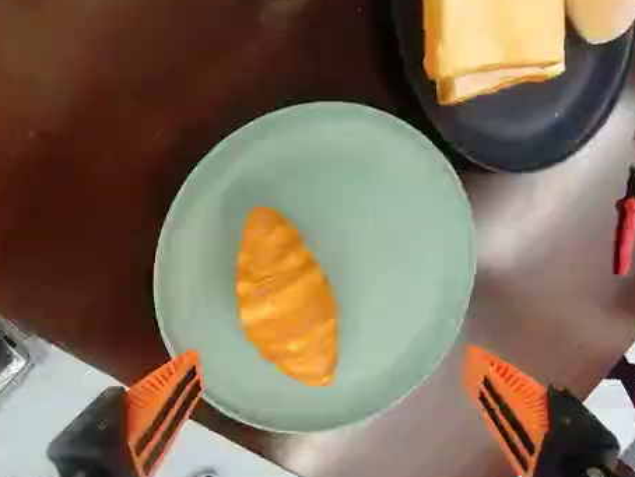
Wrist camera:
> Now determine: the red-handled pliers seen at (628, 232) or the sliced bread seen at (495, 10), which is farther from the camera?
The red-handled pliers
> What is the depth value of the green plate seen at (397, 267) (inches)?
11.1 inches
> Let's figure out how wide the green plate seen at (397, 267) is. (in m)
0.252 metres
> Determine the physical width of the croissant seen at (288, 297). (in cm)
6.6 centimetres
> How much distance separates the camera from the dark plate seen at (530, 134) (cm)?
29.4 centimetres
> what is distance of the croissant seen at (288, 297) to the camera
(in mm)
219 millimetres
